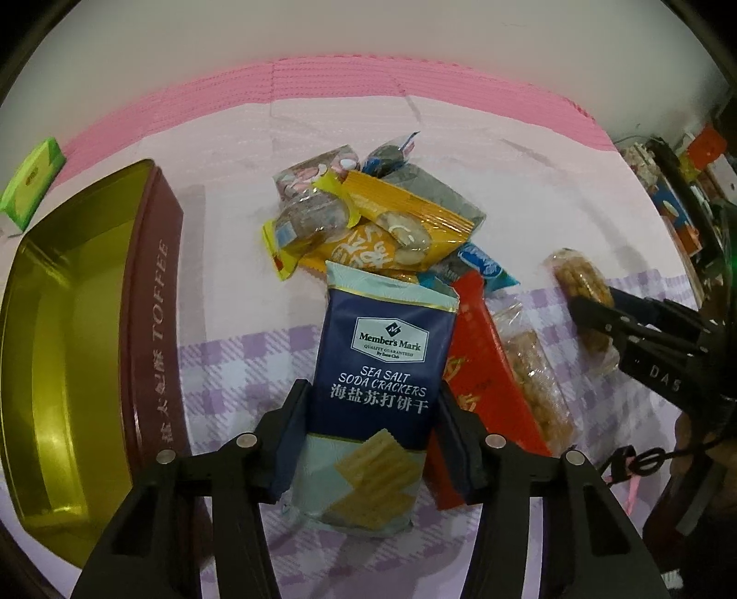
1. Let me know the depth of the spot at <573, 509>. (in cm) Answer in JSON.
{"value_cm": 4}
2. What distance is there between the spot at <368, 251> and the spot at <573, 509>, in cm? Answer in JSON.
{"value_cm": 13}
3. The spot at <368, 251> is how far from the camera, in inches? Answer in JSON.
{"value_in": 5}
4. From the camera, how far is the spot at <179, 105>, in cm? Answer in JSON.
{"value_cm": 21}
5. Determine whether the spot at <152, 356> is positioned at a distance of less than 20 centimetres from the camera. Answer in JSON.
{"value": true}
